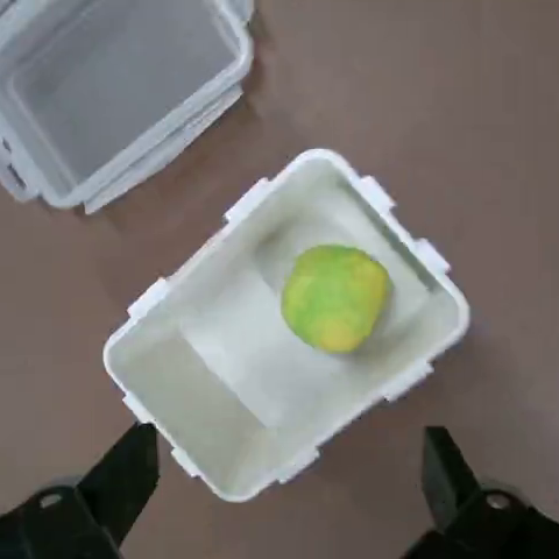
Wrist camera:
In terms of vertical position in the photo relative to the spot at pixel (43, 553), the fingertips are further up.
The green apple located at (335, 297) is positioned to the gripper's right.
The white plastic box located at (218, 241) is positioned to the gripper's left.
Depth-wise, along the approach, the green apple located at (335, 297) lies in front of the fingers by 18 cm.
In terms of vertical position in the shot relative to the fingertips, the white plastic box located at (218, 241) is further up.
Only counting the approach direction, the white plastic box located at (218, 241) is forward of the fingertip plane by 14 cm.
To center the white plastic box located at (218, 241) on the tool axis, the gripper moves 6 cm to the left and 6 cm up.
